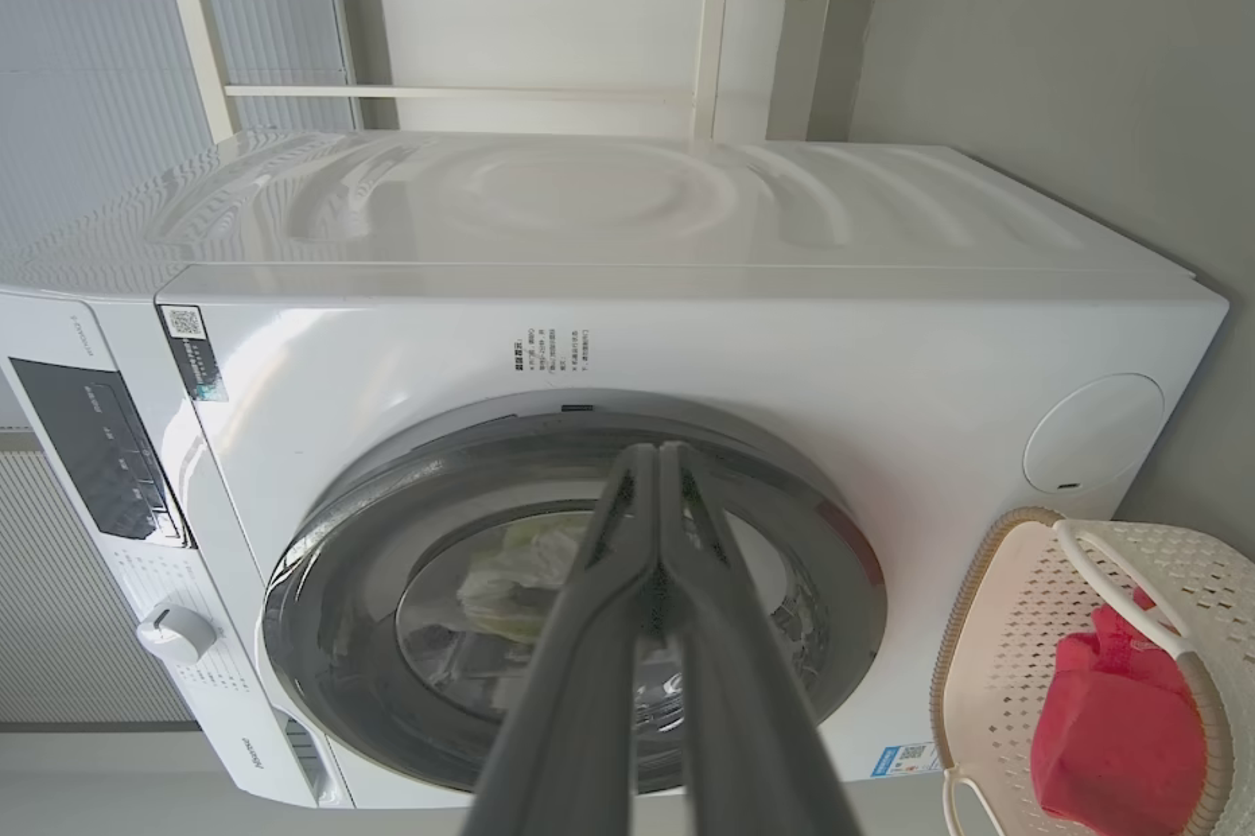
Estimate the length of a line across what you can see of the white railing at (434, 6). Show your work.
Physical size ≈ 76.0 cm
Edge pixels: (178, 6), (725, 6)
Size in the image = 725 - 178 = 547 px
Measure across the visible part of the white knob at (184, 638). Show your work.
Physical size ≈ 5.1 cm
Edge pixels: (145, 619), (207, 650)
Size in the image = sqrt((207 - 145)^2 + (650 - 619)^2) = 69 px
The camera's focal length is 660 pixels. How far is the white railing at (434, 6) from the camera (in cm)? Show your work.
Depth = focal length * physical size / size in the image = 660 * 76.0 / 547 = 91.7 cm
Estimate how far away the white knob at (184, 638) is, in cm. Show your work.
Depth = focal length * physical size / size in the image = 660 * 5.1 / 69 = 48.8 cm
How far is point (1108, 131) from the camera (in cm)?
50.4
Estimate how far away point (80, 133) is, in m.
1.01
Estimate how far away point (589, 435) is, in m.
0.38
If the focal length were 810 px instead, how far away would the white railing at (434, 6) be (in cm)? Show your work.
Depth = focal length * physical size / size in the image = 810 * 76.0 / 547 = 112.5 cm
